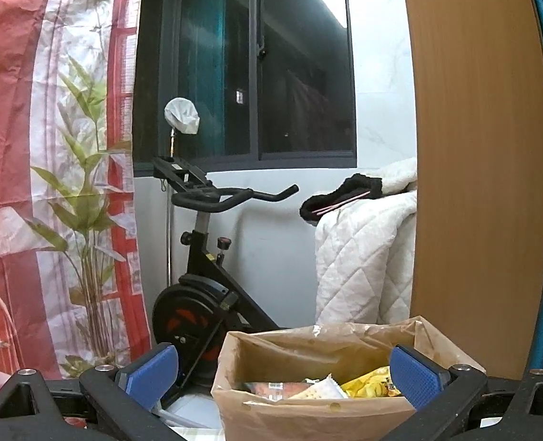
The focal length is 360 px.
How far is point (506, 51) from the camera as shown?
542 millimetres

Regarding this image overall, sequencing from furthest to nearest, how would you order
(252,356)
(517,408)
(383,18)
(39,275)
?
1. (383,18)
2. (39,275)
3. (252,356)
4. (517,408)

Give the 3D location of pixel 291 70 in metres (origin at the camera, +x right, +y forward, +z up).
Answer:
(0.083, 1.482, 0.674)

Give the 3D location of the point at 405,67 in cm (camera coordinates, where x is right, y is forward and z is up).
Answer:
(48.6, 116.4, 58.0)

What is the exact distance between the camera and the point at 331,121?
1.419m

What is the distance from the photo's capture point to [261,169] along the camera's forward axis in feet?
5.002

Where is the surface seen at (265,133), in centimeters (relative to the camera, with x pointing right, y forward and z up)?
(-2.9, 156.2, 39.1)

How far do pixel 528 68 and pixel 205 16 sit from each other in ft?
5.310

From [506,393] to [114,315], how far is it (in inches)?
44.33

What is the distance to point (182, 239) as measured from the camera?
52.97 inches

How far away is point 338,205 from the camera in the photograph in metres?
1.055

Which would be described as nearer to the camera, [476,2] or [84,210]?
[476,2]

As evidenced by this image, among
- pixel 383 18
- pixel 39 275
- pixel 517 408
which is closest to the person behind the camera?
pixel 517 408

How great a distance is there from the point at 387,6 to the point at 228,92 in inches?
32.76

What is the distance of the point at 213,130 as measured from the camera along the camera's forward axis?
1.671m

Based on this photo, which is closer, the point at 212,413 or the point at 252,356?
the point at 252,356

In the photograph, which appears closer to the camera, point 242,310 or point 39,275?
point 39,275

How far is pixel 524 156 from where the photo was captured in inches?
22.07

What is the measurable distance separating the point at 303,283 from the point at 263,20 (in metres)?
1.244

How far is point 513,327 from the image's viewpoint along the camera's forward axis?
0.585 m

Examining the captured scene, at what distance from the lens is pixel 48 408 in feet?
0.211

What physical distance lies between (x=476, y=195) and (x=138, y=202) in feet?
4.470

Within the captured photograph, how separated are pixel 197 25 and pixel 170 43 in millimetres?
171
